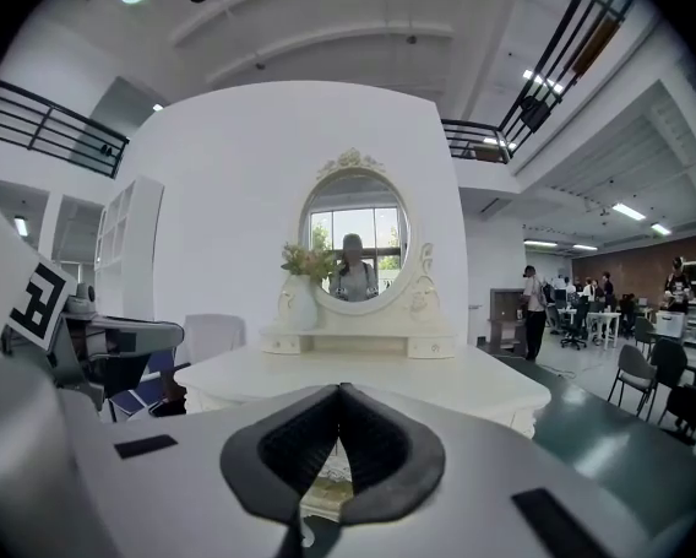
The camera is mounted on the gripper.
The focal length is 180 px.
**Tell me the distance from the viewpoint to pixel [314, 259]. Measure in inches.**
24.8in

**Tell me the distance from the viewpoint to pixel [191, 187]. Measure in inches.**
36.8in

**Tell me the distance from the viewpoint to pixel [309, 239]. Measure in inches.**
29.9in

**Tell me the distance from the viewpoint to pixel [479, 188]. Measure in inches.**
80.3in

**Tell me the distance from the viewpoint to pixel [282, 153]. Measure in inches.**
31.9in

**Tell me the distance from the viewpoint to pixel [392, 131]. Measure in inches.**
29.4in

